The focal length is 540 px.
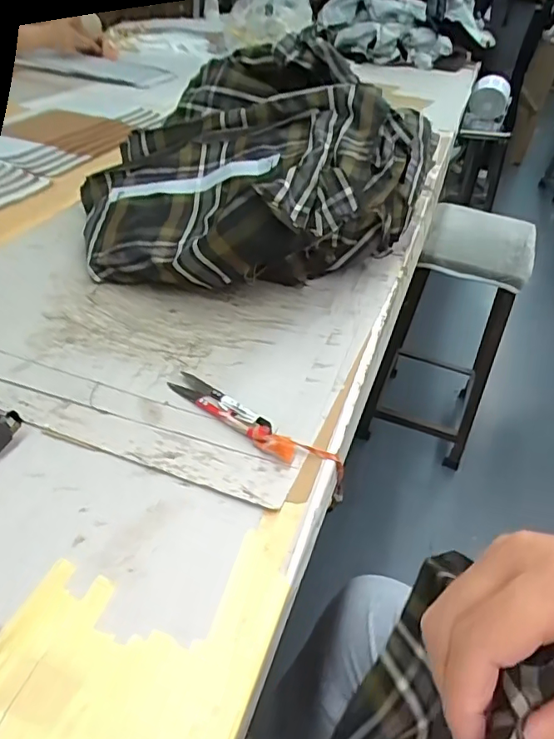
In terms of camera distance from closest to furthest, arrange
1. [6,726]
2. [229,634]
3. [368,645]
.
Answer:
[6,726]
[229,634]
[368,645]

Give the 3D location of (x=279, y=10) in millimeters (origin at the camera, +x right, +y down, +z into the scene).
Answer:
(7, -853, 1290)

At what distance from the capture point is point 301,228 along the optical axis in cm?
50.0

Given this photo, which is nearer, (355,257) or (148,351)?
(148,351)

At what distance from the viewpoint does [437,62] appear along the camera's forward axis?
1.741 meters

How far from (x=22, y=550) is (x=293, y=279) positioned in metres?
0.370

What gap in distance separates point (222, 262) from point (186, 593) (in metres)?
0.314

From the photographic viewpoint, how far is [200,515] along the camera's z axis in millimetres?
355

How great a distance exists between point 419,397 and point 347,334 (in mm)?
1183

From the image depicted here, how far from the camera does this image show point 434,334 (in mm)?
1480

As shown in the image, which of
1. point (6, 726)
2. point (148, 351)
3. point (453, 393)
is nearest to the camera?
point (6, 726)

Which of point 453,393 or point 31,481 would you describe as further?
point 453,393

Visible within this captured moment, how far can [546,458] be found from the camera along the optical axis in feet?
6.494

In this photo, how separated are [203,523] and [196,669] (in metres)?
0.090

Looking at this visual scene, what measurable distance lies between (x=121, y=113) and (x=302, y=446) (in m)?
0.998

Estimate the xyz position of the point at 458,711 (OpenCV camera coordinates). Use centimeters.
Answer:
(6.5, 12.1, 19.3)

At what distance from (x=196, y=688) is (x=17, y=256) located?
0.523 meters

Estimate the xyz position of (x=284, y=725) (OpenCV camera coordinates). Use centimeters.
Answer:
(1.0, 43.2, 65.9)

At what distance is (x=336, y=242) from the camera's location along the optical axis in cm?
56.4

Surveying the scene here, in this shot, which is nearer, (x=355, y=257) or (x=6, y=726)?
(x=6, y=726)

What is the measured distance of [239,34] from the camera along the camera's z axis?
1.305m

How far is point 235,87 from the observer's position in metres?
0.697

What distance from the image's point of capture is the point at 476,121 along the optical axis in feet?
6.935
